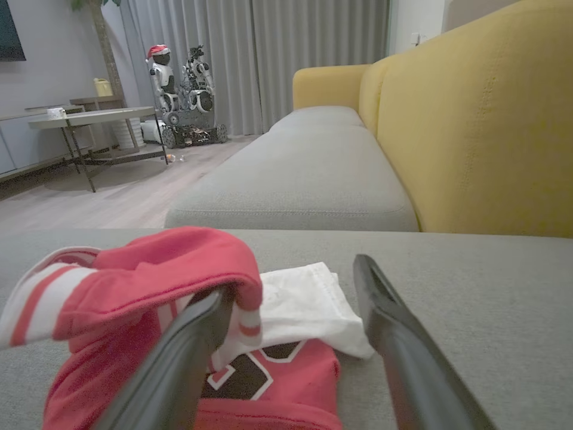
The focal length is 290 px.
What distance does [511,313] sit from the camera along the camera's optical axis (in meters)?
0.24

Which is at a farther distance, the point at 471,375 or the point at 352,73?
the point at 352,73

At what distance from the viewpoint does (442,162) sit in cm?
53.5

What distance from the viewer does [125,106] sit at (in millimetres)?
3118

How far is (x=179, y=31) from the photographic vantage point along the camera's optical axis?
350.0cm

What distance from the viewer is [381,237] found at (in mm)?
403

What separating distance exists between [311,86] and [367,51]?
107.4 centimetres

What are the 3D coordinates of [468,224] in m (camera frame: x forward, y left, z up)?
(0.506, -0.319, -0.016)

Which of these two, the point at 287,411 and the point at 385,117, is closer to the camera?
the point at 287,411

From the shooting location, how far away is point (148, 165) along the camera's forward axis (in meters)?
2.57

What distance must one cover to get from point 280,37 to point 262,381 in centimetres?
380.6

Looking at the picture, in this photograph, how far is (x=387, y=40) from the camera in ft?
10.16

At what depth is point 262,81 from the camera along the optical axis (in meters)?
3.57

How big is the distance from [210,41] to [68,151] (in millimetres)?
2020

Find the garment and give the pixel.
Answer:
(148, 286)

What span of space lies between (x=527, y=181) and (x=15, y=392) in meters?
0.66

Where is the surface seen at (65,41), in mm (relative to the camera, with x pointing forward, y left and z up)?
(2785, 2029, 1596)
